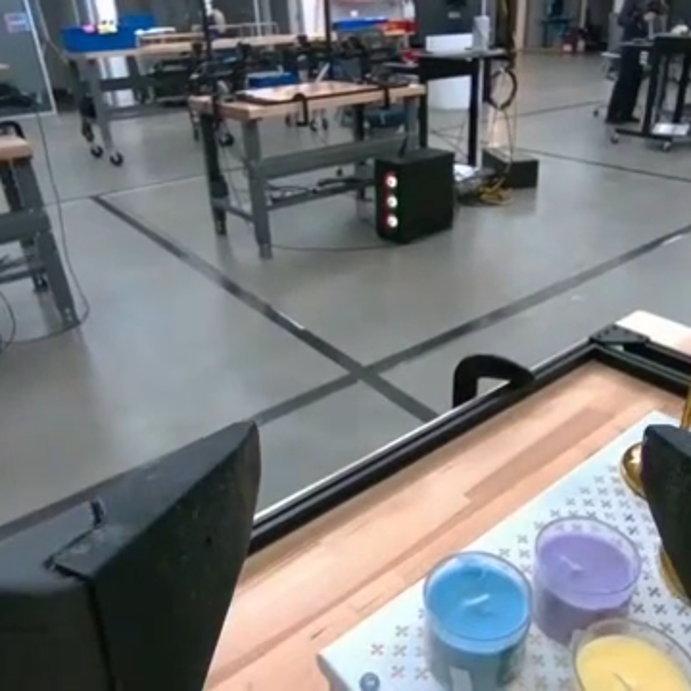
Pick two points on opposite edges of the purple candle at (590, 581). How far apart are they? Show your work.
Physical size ≈ 4.8 cm
Endpoints: (534, 581), (636, 581)
Apparent size = 636 - 534 = 102 px
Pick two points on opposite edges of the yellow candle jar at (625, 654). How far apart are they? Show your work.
Physical size ≈ 4.9 cm
Endpoints: (572, 654), (686, 654)
Apparent size = 686 - 572 = 114 px
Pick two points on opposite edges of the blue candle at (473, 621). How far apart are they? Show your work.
Physical size ≈ 4.6 cm
Endpoints: (427, 621), (528, 621)
Apparent size = 528 - 427 = 101 px
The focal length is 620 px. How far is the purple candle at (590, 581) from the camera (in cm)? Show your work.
Depth = focal length * physical size / apparent size = 620 * 4.8 / 102 = 29.2 cm
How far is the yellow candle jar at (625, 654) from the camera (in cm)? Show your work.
Depth = focal length * physical size / apparent size = 620 * 4.9 / 114 = 26.6 cm
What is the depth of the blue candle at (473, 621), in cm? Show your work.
Depth = focal length * physical size / apparent size = 620 * 4.6 / 101 = 28.2 cm
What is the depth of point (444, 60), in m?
4.24
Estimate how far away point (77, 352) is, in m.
2.72
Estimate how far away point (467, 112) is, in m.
5.08
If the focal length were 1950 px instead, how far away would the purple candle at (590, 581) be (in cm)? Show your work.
Depth = focal length * physical size / apparent size = 1950 * 4.8 / 102 = 91.8 cm
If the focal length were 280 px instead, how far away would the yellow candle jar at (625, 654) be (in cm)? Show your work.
Depth = focal length * physical size / apparent size = 280 * 4.9 / 114 = 12.0 cm
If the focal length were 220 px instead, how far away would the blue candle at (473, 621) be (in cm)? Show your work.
Depth = focal length * physical size / apparent size = 220 * 4.6 / 101 = 10.0 cm
